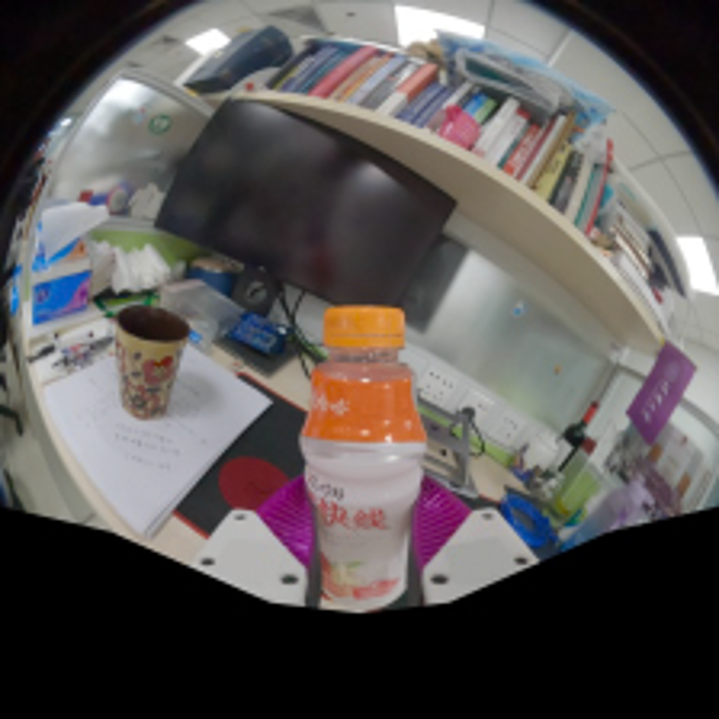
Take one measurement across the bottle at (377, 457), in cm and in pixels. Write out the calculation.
Physical size: about 4.6 cm
Edge pixels: (306, 457), (422, 457)
Size in pixels = 422 - 306 = 116 px
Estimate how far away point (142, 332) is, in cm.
25.3
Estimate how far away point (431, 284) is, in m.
0.626
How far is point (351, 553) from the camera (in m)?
0.105
